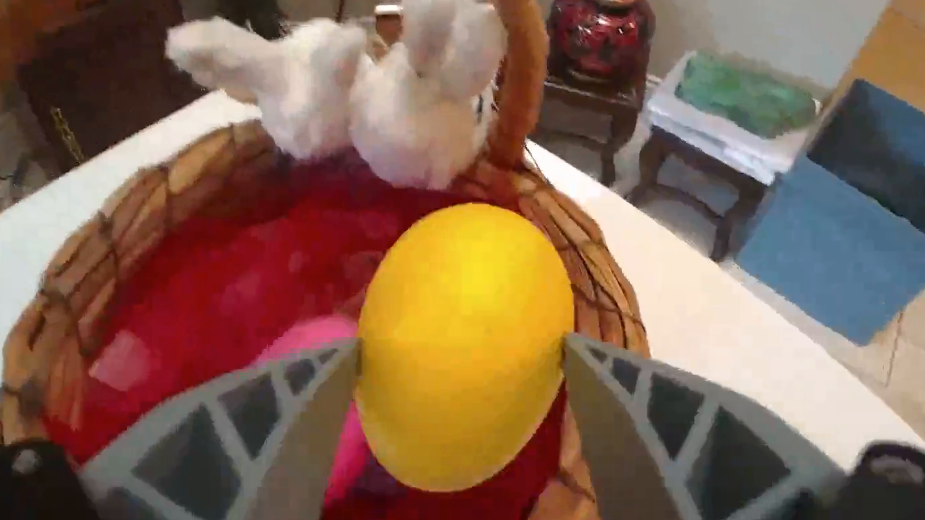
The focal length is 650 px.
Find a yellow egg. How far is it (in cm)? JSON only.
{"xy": [465, 346], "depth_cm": 11.7}
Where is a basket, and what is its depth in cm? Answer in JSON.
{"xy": [599, 282], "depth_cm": 25.0}
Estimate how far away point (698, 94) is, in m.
1.280
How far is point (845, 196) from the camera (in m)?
1.131
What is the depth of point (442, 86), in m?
0.236
